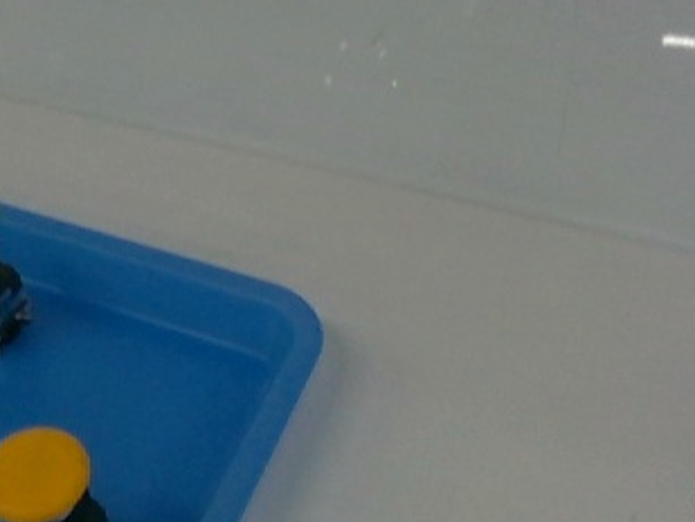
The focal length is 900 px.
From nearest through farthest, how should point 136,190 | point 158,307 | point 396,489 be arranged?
point 396,489, point 158,307, point 136,190

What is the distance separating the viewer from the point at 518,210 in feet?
1.820

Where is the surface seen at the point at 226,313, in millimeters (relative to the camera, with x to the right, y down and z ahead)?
(-61, 26, 437)

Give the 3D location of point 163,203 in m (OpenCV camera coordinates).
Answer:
(-0.111, -0.034, 0.529)

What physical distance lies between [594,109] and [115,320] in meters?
0.298

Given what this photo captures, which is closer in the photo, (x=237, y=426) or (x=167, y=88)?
(x=237, y=426)

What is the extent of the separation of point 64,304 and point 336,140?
0.677 feet

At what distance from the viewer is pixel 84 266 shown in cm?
45.2

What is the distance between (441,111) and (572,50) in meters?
0.081

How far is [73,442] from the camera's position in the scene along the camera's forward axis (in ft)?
0.998

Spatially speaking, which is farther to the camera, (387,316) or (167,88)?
(167,88)

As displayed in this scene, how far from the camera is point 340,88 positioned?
0.561 meters

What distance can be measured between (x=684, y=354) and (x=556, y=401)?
80 millimetres

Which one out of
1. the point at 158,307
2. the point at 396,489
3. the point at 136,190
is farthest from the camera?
the point at 136,190

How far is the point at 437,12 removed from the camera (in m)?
0.536

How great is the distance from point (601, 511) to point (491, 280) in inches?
5.77

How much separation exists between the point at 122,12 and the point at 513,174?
27.2cm

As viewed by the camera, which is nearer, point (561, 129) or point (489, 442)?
point (489, 442)

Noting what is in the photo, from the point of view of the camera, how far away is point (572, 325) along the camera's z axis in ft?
1.581

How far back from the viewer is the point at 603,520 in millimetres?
395

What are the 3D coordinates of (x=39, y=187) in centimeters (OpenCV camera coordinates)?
(-18.9, -4.5, 53.2)

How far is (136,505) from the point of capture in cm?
37.3

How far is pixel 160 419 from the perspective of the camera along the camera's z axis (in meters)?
0.407
